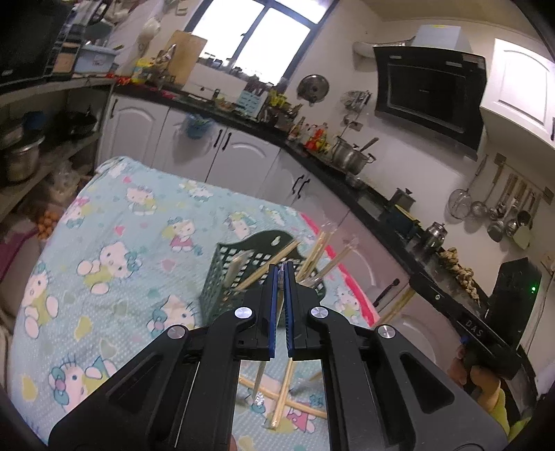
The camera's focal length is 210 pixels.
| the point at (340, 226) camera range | 866 mm. |
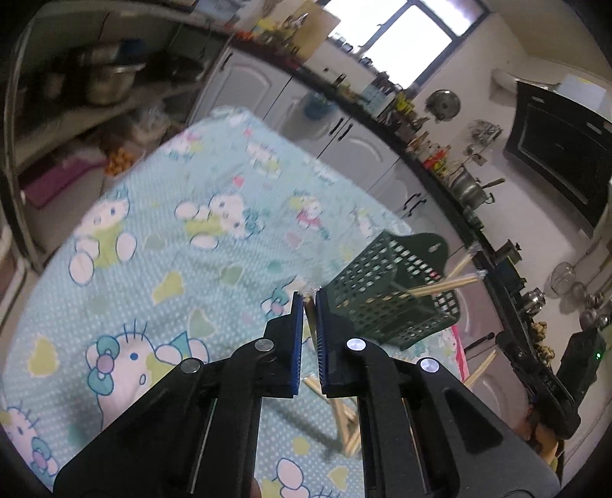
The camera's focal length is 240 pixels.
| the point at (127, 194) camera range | 219 mm. |
